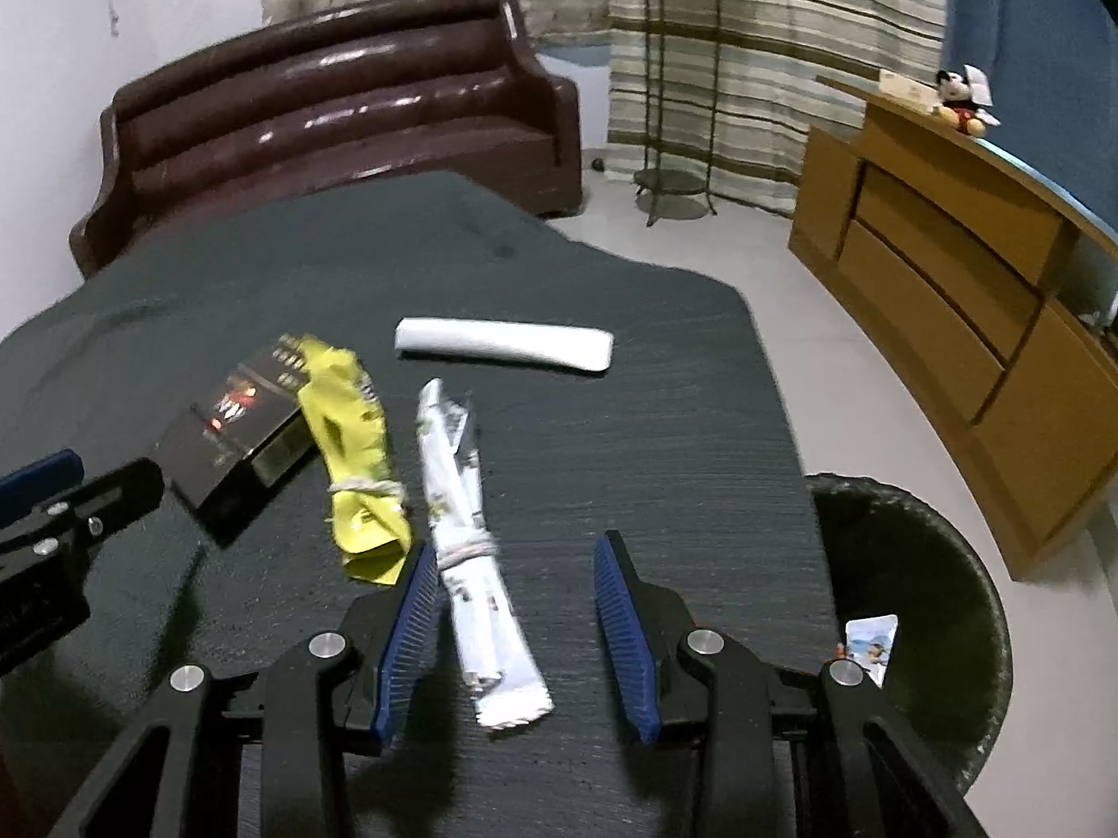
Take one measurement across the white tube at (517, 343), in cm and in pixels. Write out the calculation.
True span ~ 9.4 cm
Edge pixels: (395, 332), (612, 353)
Apparent span = sqrt((612 - 395)**2 + (353 - 332)**2) = 218 px
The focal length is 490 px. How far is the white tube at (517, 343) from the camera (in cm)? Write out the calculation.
Distance = focal length * true span / apparent span = 490 * 9.4 / 218 = 21.1 cm
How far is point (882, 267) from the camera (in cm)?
96.3
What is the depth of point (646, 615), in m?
0.085
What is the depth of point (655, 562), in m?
0.138
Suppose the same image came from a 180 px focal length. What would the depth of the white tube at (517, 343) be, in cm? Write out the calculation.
Distance = focal length * true span / apparent span = 180 * 9.4 / 218 = 7.8 cm
